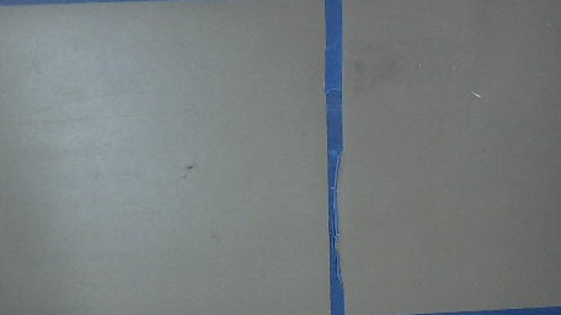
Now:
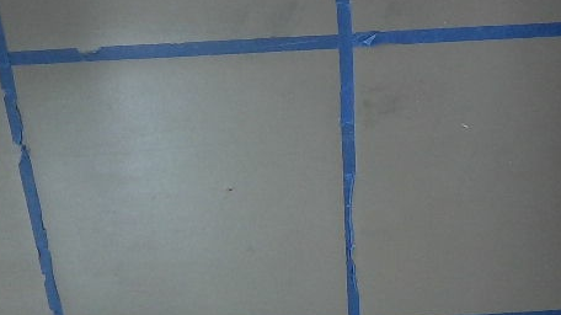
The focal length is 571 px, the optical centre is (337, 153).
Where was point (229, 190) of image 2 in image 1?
[188, 167]
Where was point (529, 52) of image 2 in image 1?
[560, 5]
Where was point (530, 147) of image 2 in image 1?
[553, 121]
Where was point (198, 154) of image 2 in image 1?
[149, 124]
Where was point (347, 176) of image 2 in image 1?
[332, 153]
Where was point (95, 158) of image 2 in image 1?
[20, 127]
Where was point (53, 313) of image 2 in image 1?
out of view
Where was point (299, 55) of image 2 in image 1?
[274, 3]
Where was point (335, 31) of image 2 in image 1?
out of view
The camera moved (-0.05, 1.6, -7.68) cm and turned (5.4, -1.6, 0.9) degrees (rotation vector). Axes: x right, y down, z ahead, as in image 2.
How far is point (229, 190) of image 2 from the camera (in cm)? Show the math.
Same point in image 1: (188, 167)
Lens distortion: small
With the camera's turn undone = (188, 167) rotated by (-5.4, 1.6, -0.9) degrees = (205, 223)
Disparity in y = 223 - 190 = 33 px
Pixels from centre = 223 - 153 = 70 px
Depth = (focal length · move down - pixels from centre · move ahead) / disparity = (571 · 1.6 - 70 · (-7.68)) / 33 = (913.6 - (-537.6)) / 33 = 1451.2 / 33 = 44.0 cm
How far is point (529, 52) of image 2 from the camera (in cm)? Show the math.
Same point in image 1: (560, 5)
Lens distortion: small
With the camera's turn undone = (560, 5) rotated by (-5.4, 1.6, -0.9) degrees = (572, 56)
Disparity in x = 572 - 529 = 43 px
Pixels from centre = 572 - 337 = 235 px
Depth = (focal length · move right - pixels from centre · move ahead) / disparity = (571 · (-0.05) - 235 · (-7.68)) / 43 = (-28.55 - (-1804.8)) / 43 = 1776.25 / 43 = 41.3 cm
